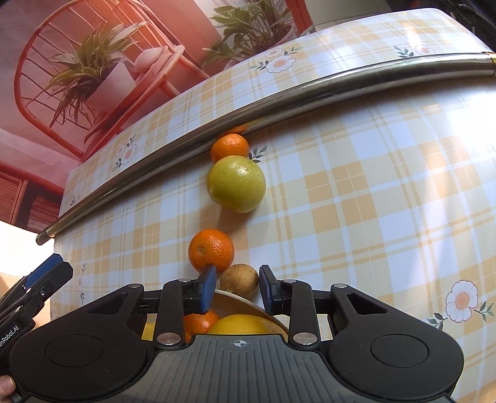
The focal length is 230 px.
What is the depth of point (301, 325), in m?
0.06
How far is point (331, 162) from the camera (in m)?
0.17
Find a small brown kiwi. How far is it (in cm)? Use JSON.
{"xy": [240, 279], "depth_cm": 16.2}
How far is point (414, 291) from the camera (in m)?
0.12
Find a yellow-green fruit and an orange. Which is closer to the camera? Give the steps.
Yellow-green fruit: at (235, 181), depth ≈ 16.5 cm
Orange: at (231, 144), depth ≈ 19.1 cm
Comparison: 16.5 < 19.1
Answer: yellow-green fruit
